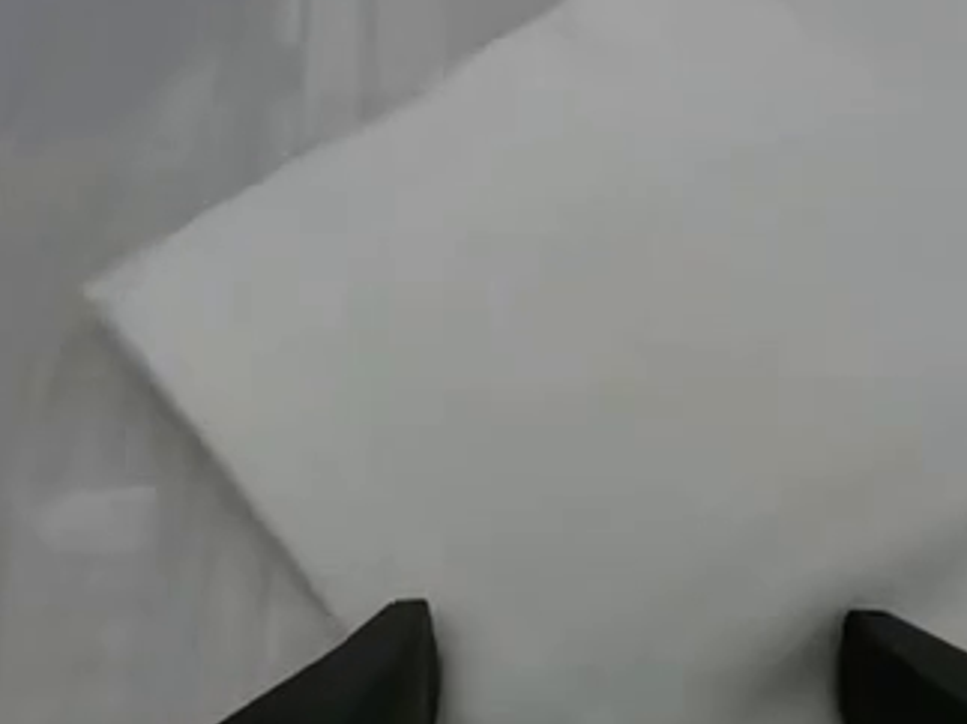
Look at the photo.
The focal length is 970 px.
the white fabric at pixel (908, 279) left-right offset relative to the gripper:
Right 3.6cm.
forward fingertip travel left to the white fabric:
3.0cm.
